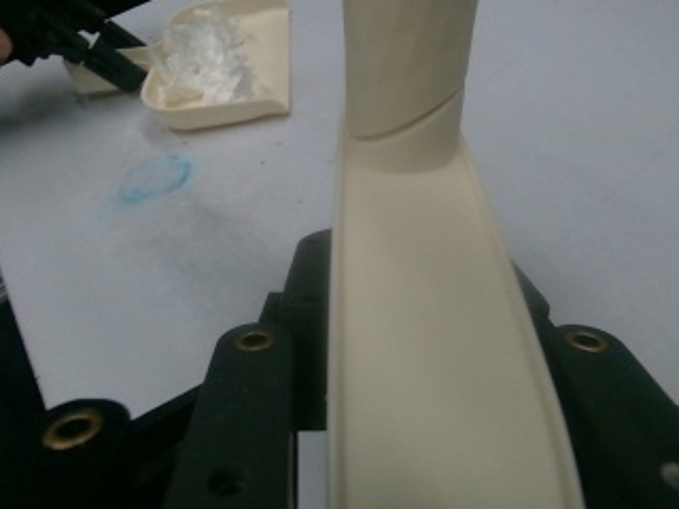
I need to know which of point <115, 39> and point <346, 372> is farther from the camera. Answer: point <115, 39>
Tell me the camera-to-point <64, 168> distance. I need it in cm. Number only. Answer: 33.8
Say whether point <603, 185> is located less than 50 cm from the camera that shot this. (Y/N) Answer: Y.
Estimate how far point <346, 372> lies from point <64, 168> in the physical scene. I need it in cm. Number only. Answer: 34.3
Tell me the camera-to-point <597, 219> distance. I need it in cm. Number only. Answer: 22.4
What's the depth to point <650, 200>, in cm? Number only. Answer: 22.5
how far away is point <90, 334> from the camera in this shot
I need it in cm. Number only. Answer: 24.0
